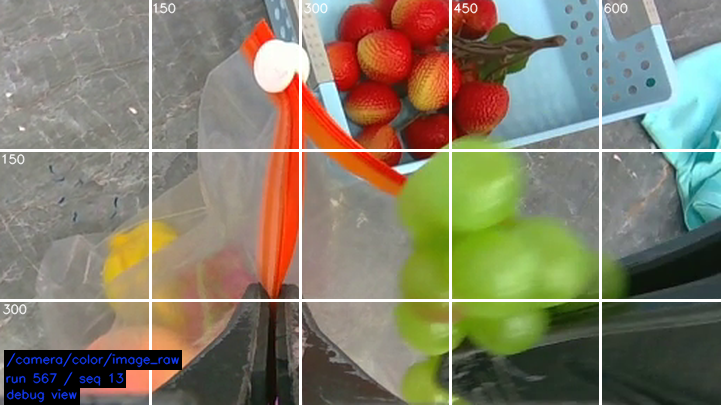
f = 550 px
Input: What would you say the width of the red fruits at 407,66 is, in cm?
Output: Approximately 3.8 cm.
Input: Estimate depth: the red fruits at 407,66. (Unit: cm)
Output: That's 38.2 cm.
